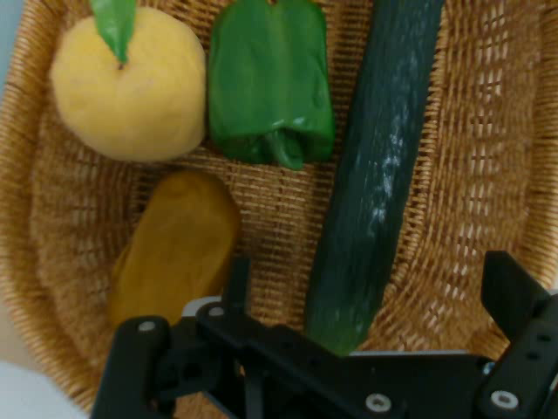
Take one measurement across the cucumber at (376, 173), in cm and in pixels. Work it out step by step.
Real size ~ 3.7 cm
Edges: (339, 165), (410, 181)
Size in the image = sqrt((410 - 339)**2 + (181 - 165)**2) = 73 px
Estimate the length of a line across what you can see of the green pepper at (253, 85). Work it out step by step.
Real size ~ 5.8 cm
Edges: (207, 85), (328, 85)
Size in the image = 328 - 207 = 121 px
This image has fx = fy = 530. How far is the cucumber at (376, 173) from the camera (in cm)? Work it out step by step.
Distance from the camera = focal length * real size / size in the image = 530 * 3.7 / 73 = 26.9 cm
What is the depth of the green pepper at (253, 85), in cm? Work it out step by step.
Distance from the camera = focal length * real size / size in the image = 530 * 5.8 / 121 = 25.4 cm
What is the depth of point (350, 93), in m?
0.313
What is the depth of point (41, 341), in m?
0.235
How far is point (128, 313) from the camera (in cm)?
24.9
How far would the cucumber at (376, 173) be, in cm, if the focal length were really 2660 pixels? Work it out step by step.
Distance from the camera = focal length * real size / size in the image = 2660 * 3.7 / 73 = 134.8 cm
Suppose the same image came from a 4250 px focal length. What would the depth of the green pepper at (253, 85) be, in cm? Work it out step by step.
Distance from the camera = focal length * real size / size in the image = 4250 * 5.8 / 121 = 203.7 cm
